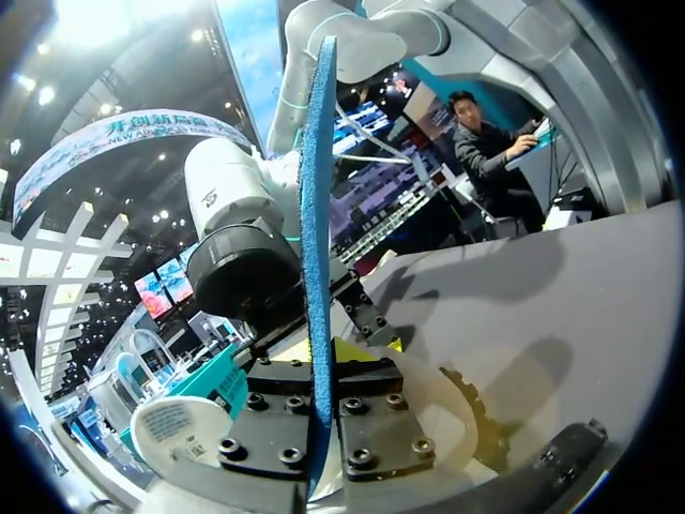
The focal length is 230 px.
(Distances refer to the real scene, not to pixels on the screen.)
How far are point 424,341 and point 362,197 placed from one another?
7.903 feet

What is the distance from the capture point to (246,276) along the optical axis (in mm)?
133

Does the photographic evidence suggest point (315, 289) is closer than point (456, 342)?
Yes

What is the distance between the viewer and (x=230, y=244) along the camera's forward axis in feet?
0.410

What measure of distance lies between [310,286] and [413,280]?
1.567 feet

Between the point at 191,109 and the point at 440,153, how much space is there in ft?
17.448

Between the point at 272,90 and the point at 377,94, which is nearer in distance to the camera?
the point at 272,90

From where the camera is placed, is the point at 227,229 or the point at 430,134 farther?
the point at 430,134

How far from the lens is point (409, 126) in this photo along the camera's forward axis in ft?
13.771

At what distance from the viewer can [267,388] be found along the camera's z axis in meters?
0.072

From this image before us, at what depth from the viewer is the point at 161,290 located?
191.99 inches

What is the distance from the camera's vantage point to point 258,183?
0.231 metres

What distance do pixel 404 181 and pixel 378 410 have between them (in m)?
2.721

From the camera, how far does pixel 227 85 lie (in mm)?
3267

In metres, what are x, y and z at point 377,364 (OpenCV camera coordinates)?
(0.017, 0.044, 0.083)

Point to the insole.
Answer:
(317, 214)

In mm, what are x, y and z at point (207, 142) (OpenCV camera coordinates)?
(-178, -158, 251)

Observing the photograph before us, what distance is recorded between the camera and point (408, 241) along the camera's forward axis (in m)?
2.420
